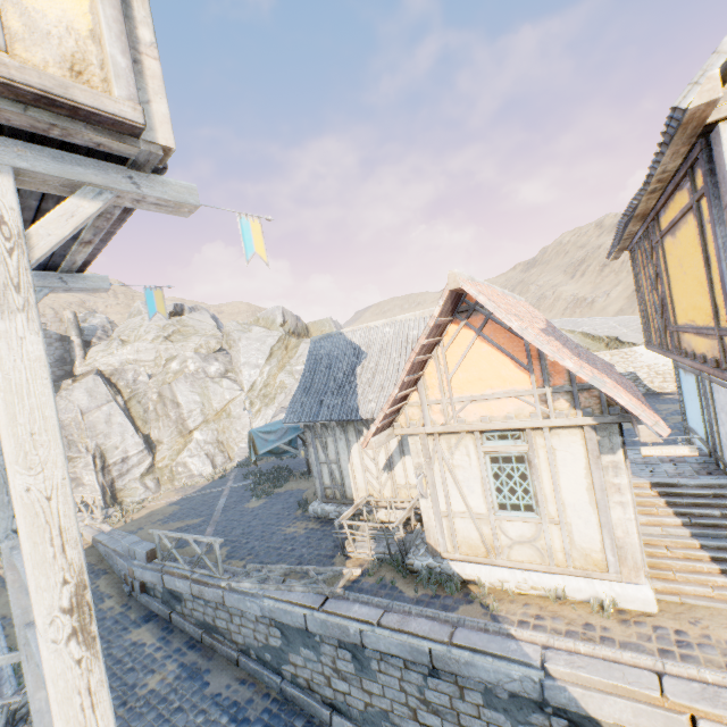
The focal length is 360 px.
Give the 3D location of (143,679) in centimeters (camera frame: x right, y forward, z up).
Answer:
(-538, 890, -774)

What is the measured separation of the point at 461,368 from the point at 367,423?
16.5 feet

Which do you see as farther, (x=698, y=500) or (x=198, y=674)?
(x=198, y=674)

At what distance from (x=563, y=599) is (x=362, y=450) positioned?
650cm

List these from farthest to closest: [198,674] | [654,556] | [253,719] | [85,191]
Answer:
[198,674]
[253,719]
[654,556]
[85,191]

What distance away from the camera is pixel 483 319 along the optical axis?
7129 mm

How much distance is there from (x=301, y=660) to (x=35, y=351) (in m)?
8.98

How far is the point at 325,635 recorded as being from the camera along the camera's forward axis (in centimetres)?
755

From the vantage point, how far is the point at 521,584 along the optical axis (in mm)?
7262

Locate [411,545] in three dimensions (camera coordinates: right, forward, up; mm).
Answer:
(1225, 9227, -4628)

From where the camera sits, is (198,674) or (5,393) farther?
(198,674)

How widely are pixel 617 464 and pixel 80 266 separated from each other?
882 cm

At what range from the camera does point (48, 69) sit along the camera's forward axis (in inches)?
84.4

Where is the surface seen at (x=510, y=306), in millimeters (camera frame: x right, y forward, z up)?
(3231, 7984, 1260)

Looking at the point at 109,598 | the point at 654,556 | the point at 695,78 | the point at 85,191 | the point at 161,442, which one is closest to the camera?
the point at 85,191

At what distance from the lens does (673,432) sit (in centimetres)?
1488

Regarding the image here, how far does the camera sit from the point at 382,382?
39.1 feet

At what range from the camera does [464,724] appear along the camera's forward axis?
20.5 feet

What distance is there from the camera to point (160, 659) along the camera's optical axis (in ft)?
31.0

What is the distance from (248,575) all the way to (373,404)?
227 inches

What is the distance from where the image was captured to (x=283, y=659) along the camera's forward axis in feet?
27.7

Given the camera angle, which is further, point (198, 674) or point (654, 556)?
point (198, 674)

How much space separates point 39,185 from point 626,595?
951 centimetres
